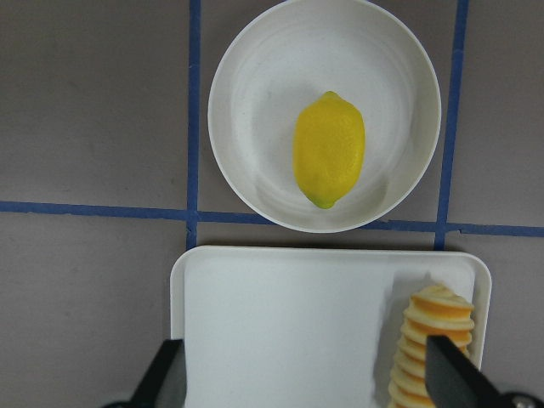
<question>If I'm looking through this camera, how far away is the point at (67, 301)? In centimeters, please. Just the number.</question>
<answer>39</answer>
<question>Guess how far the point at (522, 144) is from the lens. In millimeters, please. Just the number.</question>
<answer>367</answer>
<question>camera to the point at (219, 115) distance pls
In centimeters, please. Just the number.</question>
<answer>34</answer>
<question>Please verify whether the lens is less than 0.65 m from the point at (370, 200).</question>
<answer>yes</answer>
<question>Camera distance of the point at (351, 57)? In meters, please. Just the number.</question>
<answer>0.35</answer>
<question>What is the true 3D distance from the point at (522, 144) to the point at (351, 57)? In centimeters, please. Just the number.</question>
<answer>18</answer>
